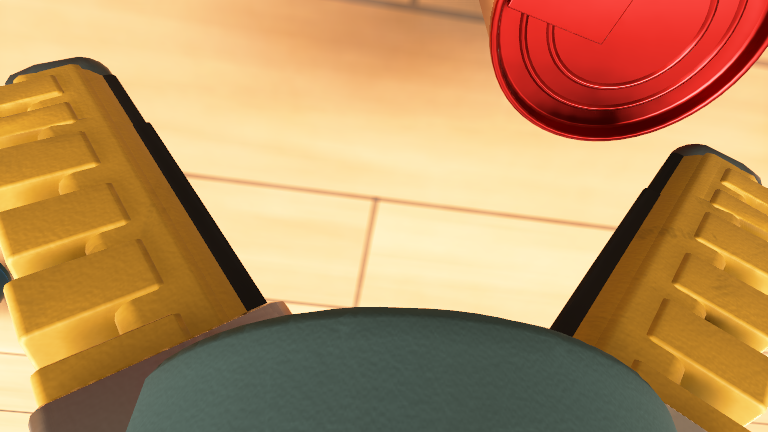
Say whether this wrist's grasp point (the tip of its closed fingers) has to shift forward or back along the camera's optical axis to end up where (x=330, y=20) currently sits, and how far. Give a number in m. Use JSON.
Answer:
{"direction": "forward", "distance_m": 0.088}

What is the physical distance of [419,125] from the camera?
23.9 centimetres

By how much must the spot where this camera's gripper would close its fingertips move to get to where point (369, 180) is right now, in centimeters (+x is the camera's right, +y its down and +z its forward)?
(-1.0, -0.5, 14.5)

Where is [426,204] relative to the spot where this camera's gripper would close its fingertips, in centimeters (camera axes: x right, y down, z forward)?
(1.9, 0.6, 15.5)

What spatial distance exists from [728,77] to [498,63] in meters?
0.054

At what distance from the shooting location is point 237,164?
0.257m

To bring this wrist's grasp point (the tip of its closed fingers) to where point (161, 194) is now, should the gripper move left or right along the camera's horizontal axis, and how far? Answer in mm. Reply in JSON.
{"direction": "left", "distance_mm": 35}

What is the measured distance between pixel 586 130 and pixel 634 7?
0.102ft

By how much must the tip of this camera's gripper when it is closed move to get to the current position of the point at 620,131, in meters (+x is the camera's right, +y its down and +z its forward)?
(0.057, -0.009, 0.016)

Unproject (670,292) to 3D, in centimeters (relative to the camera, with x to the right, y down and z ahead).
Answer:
(4.2, 1.1, 7.8)

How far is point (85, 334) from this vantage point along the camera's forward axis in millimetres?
63

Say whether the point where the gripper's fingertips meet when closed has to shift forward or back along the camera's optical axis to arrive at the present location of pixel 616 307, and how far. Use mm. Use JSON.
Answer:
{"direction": "back", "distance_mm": 43}

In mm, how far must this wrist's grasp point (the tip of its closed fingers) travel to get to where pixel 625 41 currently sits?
59

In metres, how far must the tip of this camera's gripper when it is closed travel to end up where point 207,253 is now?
0.055

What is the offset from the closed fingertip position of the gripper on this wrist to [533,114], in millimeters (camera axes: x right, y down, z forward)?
(34, -13, 12)

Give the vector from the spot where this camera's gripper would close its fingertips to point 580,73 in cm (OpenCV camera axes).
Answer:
(4.4, -2.1, 0.7)

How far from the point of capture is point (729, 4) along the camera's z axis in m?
0.113

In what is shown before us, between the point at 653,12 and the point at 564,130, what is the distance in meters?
0.032

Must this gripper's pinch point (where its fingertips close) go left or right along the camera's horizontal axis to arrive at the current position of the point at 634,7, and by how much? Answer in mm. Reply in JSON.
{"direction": "right", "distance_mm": 51}

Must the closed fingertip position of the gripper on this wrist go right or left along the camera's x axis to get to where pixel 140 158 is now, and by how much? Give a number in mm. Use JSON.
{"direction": "left", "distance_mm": 41}
